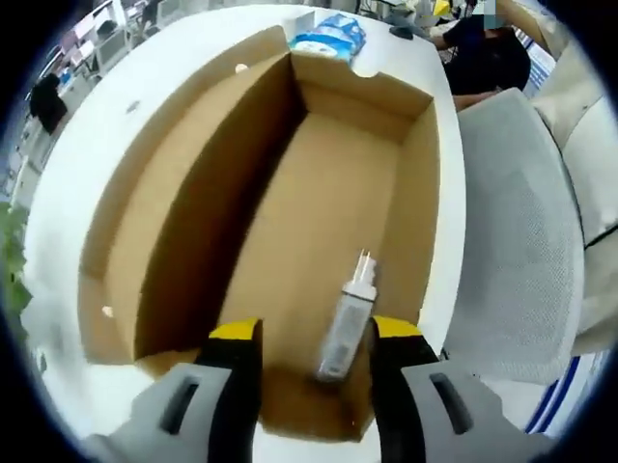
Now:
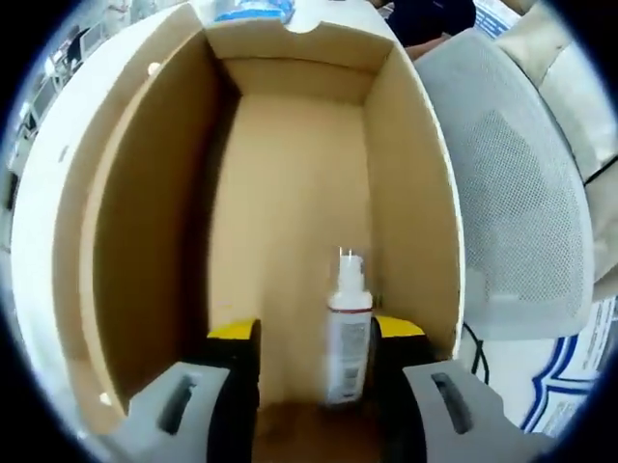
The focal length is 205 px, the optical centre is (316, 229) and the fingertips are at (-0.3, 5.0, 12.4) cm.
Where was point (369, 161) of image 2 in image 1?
[393, 195]
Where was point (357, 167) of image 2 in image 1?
[384, 197]
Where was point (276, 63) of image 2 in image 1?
[339, 94]
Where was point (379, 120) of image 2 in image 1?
[408, 160]
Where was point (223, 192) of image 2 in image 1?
[269, 197]
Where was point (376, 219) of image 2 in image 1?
[387, 238]
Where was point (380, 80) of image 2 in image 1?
[416, 127]
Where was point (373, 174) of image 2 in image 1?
[394, 203]
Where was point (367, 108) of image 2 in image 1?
[403, 148]
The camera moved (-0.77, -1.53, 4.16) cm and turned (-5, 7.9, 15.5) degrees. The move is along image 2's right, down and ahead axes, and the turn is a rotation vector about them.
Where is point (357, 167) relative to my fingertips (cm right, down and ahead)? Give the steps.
Match in image 1: (384, 197)
Lens distortion: too large to triangulate
Estimated depth ~ 16.9 cm
Right of the camera ~ 3.6 cm
Down from the camera ~ -5.4 cm
Offset = (right, down, depth) - fingertips = (3.6, -5.4, 16.9) - (-0.3, 5.0, 12.4) = (3.9, -10.4, 4.5) cm
Between the fingers? no
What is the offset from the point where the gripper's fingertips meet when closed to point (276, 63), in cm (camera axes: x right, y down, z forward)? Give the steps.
Match in image 1: (339, 94)
Lens distortion: too large to triangulate
Estimated depth ~ 13.0 cm
Right of the camera ~ -3.4 cm
Down from the camera ~ -14.4 cm
Offset = (right, down, depth) - fingertips = (-3.4, -14.4, 13.0) - (-0.3, 5.0, 12.4) = (-3.1, -19.4, 0.6) cm
Between the fingers? no
